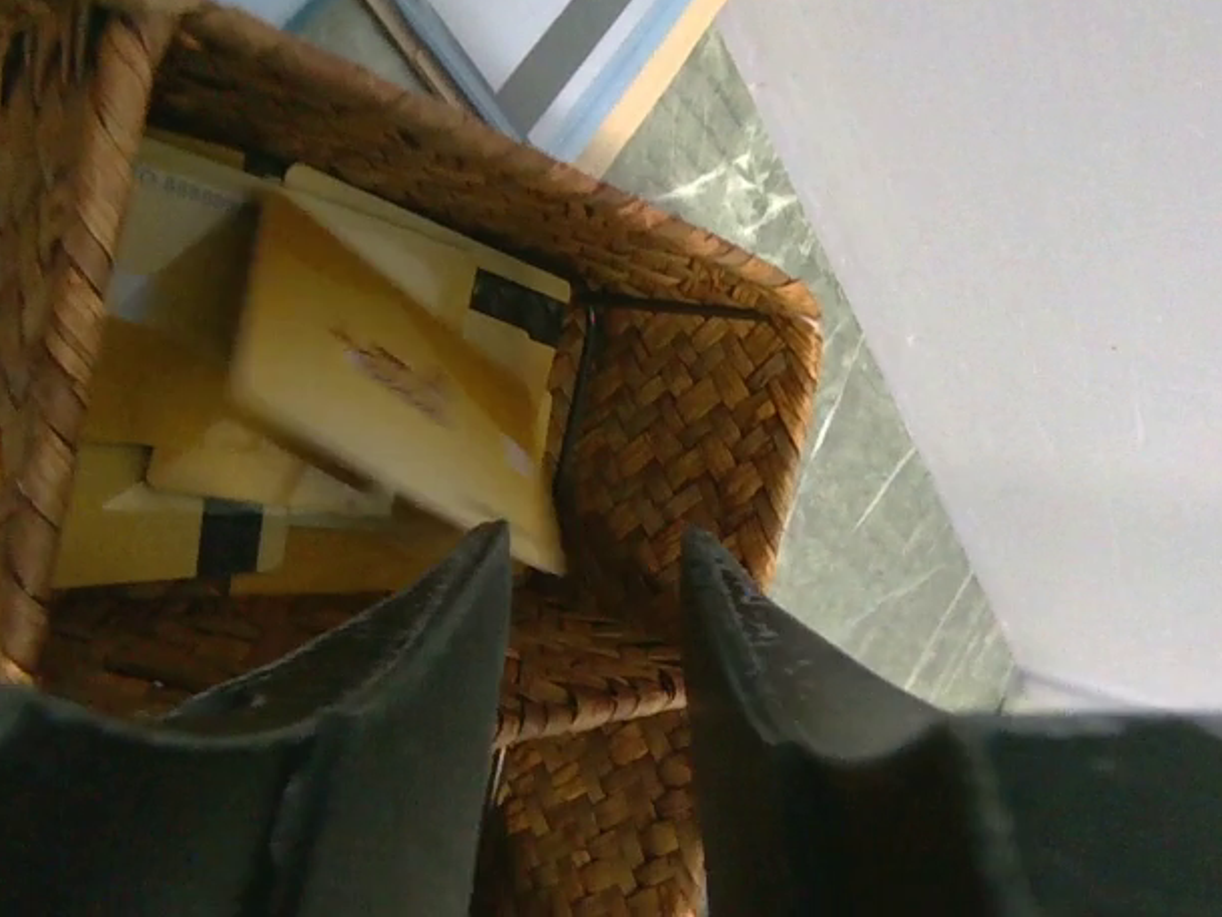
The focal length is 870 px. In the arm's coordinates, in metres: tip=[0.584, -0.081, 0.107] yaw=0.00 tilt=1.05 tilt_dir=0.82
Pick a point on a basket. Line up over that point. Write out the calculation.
Basket: pixel (45, 53)
Spot straight below the gripper: (409, 489)
Offset right in the picture ≈ -0.065 m
Offset up in the picture ≈ 0.073 m
Picture right, in the arm's axes = (cos(yaw), sin(yaw)) = (cos(0.00), sin(0.00)) = (1.000, 0.000)
Picture up, in the arm's axes = (-sin(yaw), cos(yaw)) = (0.000, 1.000)
Move = offset right * picture right + offset up * picture up = -0.065 * (1.000, 0.000) + 0.073 * (0.000, 1.000) = (-0.065, 0.073) m
New position = tip + move = (0.584, -0.081) + (-0.065, 0.073) = (0.519, -0.008) m
Distance to move = sqrt((-0.065)^2 + 0.073^2) = 0.098 m
Lined up already (within 0.02 m)? 0.098 >= 0.02, so no
